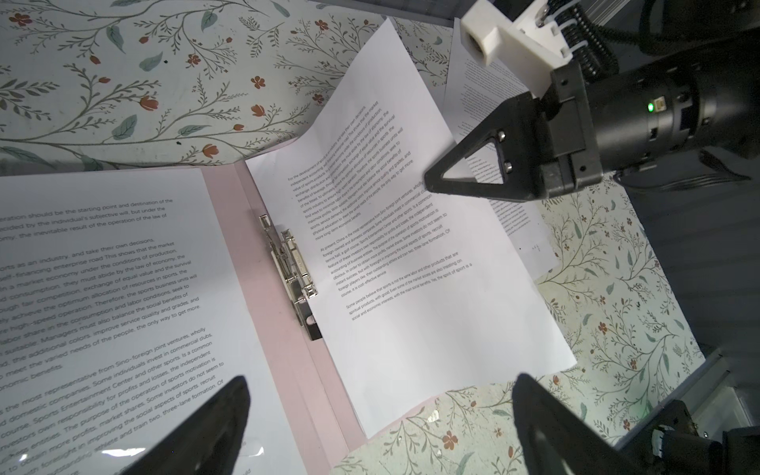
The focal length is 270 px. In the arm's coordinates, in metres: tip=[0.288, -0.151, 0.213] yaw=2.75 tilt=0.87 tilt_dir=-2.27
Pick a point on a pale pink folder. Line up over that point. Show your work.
Pale pink folder: at (328, 432)
Going straight down, the gripper lands at: (311, 360)
Gap right in the picture ≈ 0.022 m
Gap up in the picture ≈ -0.061 m
Picture right, in the arm's axes = (cos(yaw), sin(yaw)) = (cos(2.75), sin(2.75)) = (-0.924, 0.382)
Picture up, in the arm's axes = (-sin(yaw), cos(yaw)) = (-0.382, -0.924)
Move = gap right × picture right + gap up × picture up = 0.022 × (-0.924, 0.382) + (-0.061) × (-0.382, -0.924) = (0.003, 0.065) m
New position = tip + move = (0.288, -0.151) + (0.003, 0.065) = (0.291, -0.086) m
Distance to move = √(0.003² + 0.065²) = 0.065 m
Lined up before the move (within 0.02 m)? 0.065 ≥ 0.02, so no
